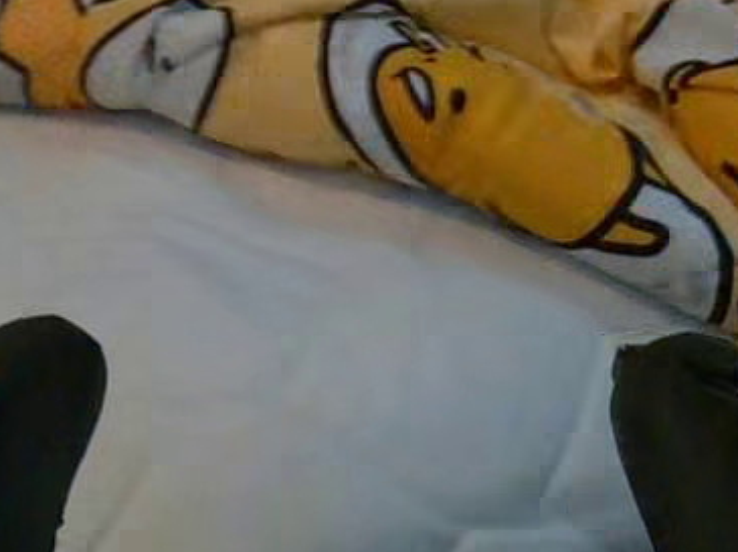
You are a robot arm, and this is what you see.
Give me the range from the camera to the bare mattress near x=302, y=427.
0.316 metres.
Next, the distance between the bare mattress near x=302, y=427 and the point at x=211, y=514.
roughly 0.048 metres
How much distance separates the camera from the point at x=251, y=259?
It's about 0.381 metres away.
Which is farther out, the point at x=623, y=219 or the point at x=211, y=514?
The point at x=623, y=219 is more distant.
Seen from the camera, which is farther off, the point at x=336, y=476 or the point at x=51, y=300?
The point at x=51, y=300 is further away.
